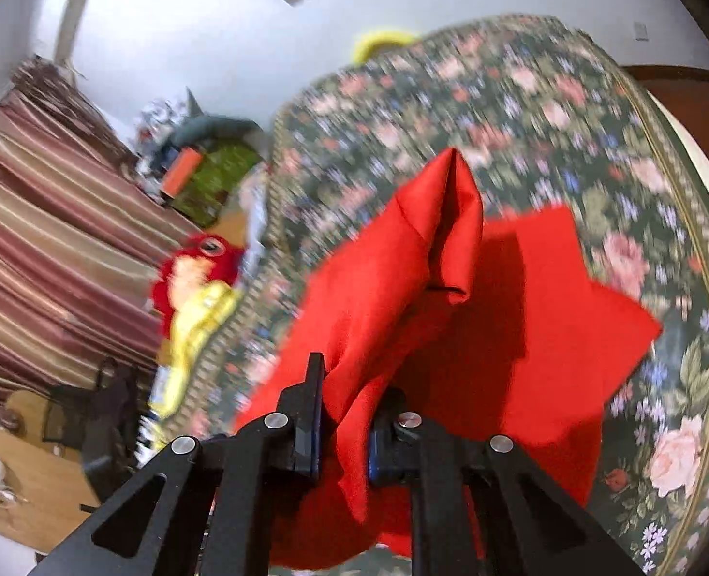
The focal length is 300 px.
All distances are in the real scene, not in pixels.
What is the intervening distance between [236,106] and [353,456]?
1763 mm

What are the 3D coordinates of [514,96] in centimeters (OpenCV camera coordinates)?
(20.8, -24.2, 27.8)

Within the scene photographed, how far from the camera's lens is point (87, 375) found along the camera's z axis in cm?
113.1

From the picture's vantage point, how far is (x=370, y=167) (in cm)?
47.4

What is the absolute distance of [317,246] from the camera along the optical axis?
453 mm

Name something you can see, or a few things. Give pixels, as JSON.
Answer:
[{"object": "striped curtain", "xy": [32, 220]}, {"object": "red garment", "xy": [441, 318]}]

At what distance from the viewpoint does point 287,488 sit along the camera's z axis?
71mm

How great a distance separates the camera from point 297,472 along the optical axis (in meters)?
0.066

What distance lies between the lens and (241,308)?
1.710 ft

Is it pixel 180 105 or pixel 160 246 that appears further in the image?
pixel 160 246

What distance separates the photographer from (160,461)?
58mm

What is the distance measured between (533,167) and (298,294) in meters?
0.367

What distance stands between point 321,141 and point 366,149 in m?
0.091

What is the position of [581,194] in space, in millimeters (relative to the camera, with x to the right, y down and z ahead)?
(200, -82, 195)

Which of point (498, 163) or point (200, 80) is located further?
point (200, 80)

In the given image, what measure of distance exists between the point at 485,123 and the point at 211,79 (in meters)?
1.542

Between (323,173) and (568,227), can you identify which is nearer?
(568,227)

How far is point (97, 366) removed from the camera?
1.185 meters
